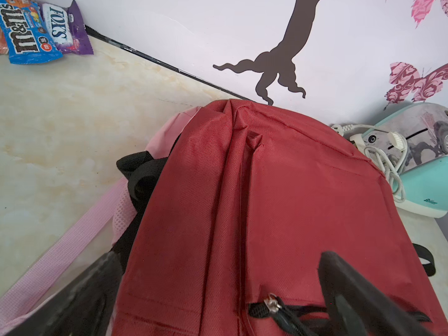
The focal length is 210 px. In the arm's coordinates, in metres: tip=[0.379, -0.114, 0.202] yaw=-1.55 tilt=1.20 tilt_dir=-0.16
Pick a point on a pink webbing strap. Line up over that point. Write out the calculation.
Pink webbing strap: pixel (54, 266)
Where the gripper would land: (174, 288)
Gap right in the picture ≈ -0.095 m
Gap up in the picture ≈ 0.026 m
Picture right, in the arm's axes = (cos(yaw), sin(yaw)) = (cos(-1.55), sin(-1.55)) = (0.021, -1.000)
Picture up, in the arm's axes = (-sin(yaw), cos(yaw)) = (1.000, 0.021)
Move = gap right × picture right + gap up × picture up = -0.095 × (0.021, -1.000) + 0.026 × (1.000, 0.021) = (0.024, 0.096) m
New position = tip + move = (0.379, -0.114) + (0.024, 0.096) = (0.403, -0.018) m
Length of the move = √(0.024² + 0.096²) = 0.099 m
Lined up to begin with (within 0.02 m)? 0.099 ≥ 0.02, so no
